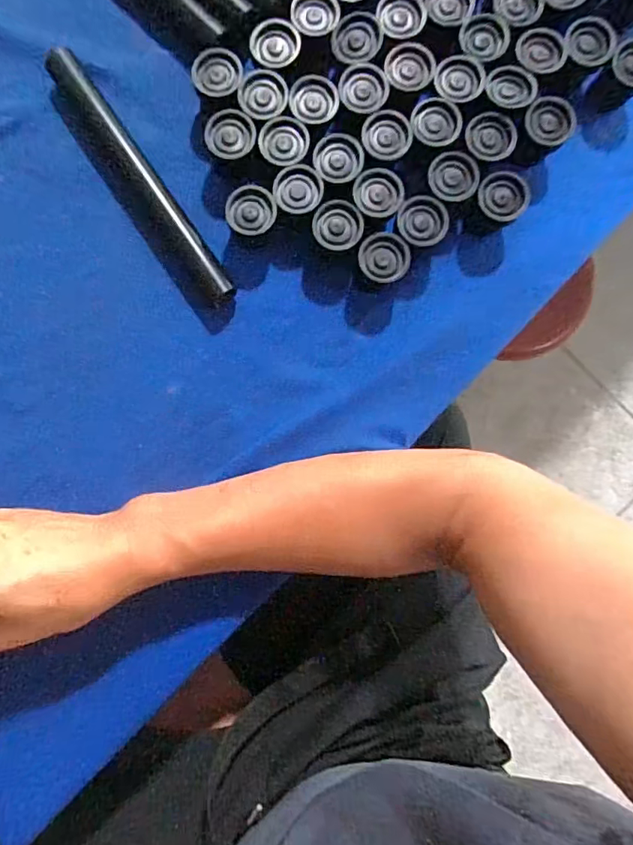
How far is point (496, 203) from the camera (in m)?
0.341
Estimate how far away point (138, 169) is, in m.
0.356
